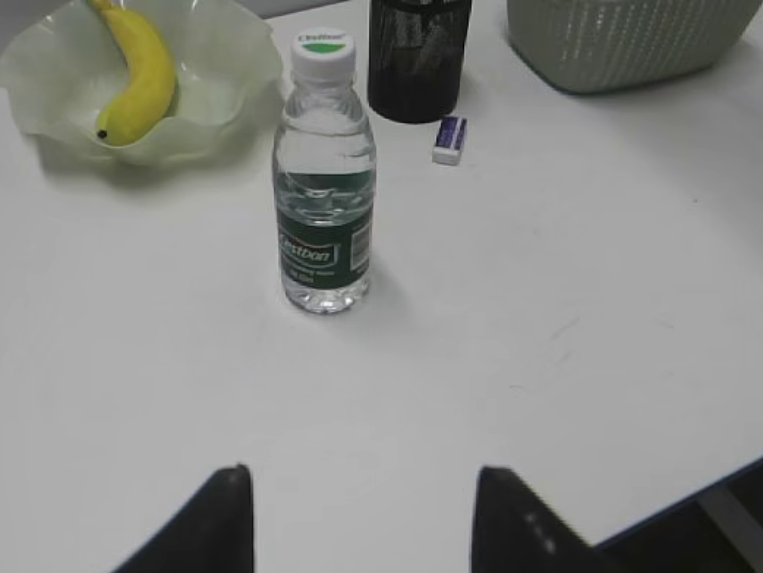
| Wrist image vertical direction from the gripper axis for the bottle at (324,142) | up |
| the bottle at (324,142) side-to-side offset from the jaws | left 1.5 cm |
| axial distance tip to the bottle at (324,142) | 26.6 cm |
